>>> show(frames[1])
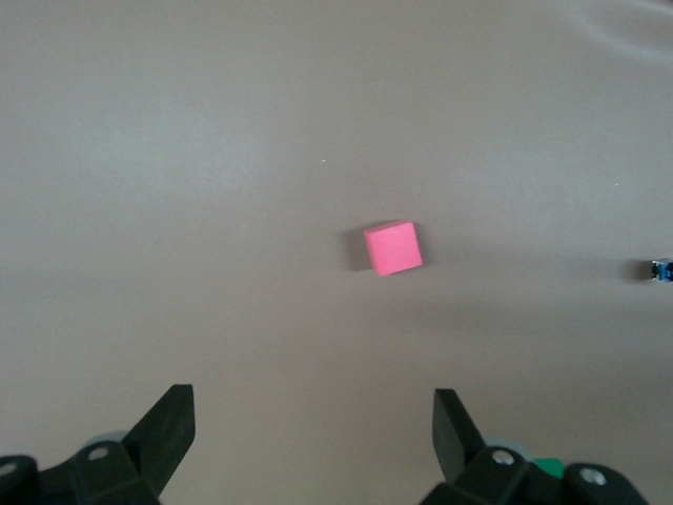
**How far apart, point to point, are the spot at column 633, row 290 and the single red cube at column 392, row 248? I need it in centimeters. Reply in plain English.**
The Euclidean distance from the spot at column 633, row 290 to the single red cube at column 392, row 248 measures 39.9 cm.

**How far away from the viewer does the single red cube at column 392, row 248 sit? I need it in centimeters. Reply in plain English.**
Relative to the camera, the single red cube at column 392, row 248 sits at a depth of 53.9 cm.

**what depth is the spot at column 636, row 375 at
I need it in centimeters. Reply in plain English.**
The spot at column 636, row 375 is at a depth of 64.6 cm.

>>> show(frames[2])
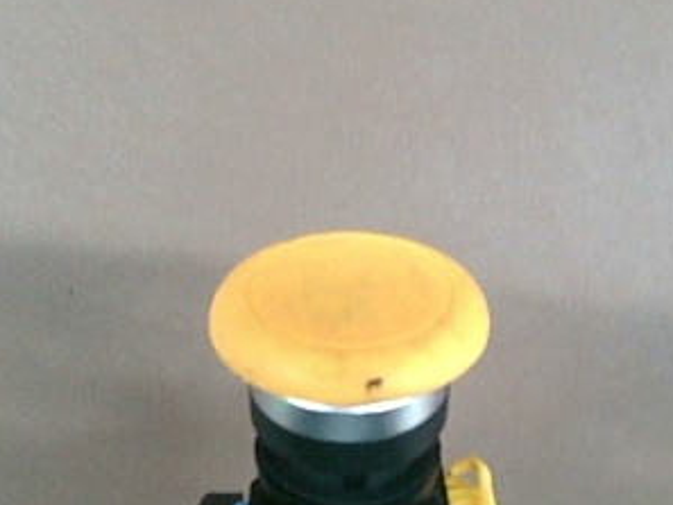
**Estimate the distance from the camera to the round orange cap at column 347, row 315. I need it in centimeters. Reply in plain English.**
The round orange cap at column 347, row 315 has a depth from the camera of 11.8 cm.

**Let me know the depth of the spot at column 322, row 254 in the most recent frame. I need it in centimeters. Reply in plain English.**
Measured from the camera, the spot at column 322, row 254 in the most recent frame is 13.0 cm away.

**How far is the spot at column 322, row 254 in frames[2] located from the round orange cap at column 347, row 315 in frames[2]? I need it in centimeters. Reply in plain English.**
The real-world distance between the spot at column 322, row 254 in frames[2] and the round orange cap at column 347, row 315 in frames[2] is approximately 1.5 cm.

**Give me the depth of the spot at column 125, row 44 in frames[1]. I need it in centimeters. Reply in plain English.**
The spot at column 125, row 44 in frames[1] is at a depth of 53.8 cm.

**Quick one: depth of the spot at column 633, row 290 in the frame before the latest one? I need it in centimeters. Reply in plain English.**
The estimated depth of the spot at column 633, row 290 in the frame before the latest one from the camera is 62.5 cm.

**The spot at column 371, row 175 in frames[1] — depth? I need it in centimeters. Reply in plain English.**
Looking through the camera, the spot at column 371, row 175 in frames[1] is about 58.0 cm away.

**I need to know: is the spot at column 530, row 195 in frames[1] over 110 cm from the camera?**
no

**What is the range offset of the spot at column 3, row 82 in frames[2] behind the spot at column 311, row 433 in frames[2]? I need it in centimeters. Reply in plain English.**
Along the optical axis, the spot at column 3, row 82 in frames[2] lies beyond the spot at column 311, row 433 in frames[2] by 11.6 cm.

